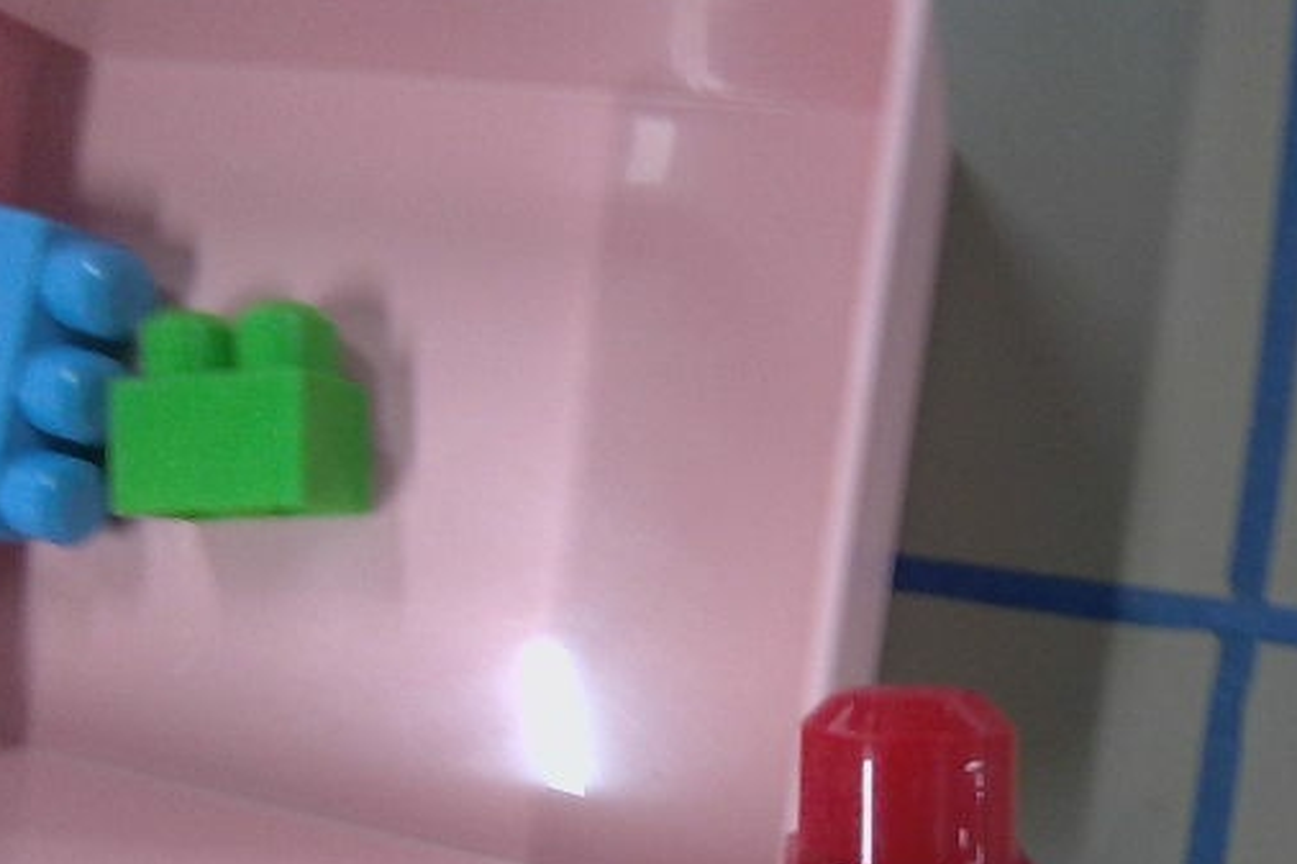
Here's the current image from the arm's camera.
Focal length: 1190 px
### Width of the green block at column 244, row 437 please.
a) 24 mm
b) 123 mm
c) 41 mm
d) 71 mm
d)

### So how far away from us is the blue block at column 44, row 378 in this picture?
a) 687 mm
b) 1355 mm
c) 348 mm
c)

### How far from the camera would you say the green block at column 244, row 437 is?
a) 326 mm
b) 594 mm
a)

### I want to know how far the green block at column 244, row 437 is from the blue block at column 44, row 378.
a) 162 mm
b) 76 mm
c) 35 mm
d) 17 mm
b)

